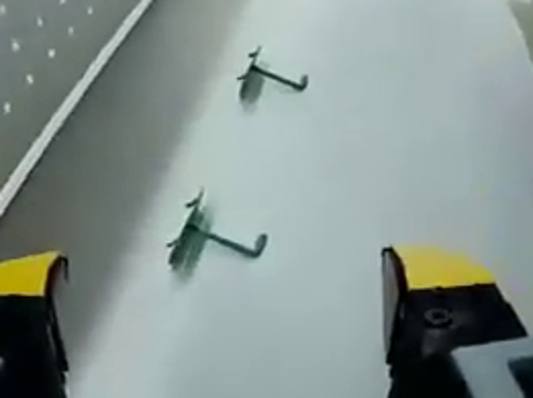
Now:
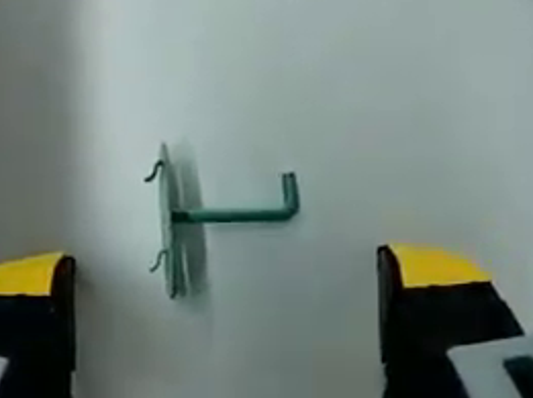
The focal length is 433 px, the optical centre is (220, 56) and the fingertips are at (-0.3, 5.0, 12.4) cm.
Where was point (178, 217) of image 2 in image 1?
[192, 228]
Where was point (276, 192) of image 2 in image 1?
[252, 240]
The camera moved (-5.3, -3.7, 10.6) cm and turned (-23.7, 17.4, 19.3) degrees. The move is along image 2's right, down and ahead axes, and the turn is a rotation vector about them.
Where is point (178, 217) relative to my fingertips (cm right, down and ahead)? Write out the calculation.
Match in image 1: (192, 228)
Lens distortion: small
Without the rotation = (192, 228) rotated by (23.7, -17.4, -19.3) degrees = (90, 68)
Shift in y = 68 - 217 = -149 px
Pixels from centre = 68 - 56 = 12 px
Depth = (focal length · move down - pixels from centre · move ahead) / shift = (433 · (-3.7) - 12 · 10.6) / (-149) = (-1602.1 - 127.2) / (-149) = -1729.3 / (-149) = 11.6 cm
Right of the camera ≈ -1.2 cm
Down from the camera ≈ 4.6 cm
Offset = (right, down, depth) - fingertips = (-1.2, 4.6, 11.6) - (-0.3, 5.0, 12.4) = (-0.9, -0.4, -0.8) cm
Would the fingertips close on that exact spot? yes
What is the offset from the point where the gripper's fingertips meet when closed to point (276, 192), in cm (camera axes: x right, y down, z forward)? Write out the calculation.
Match in image 1: (252, 240)
Lens distortion: too large to triangulate
Estimated depth ≈ 13.0 cm
Right of the camera ≈ 1.8 cm
Down from the camera ≈ 4.3 cm
Offset = (right, down, depth) - fingertips = (1.8, 4.3, 13.0) - (-0.3, 5.0, 12.4) = (2.1, -0.7, 0.6) cm
Would the fingertips close on that exact spot? maybe
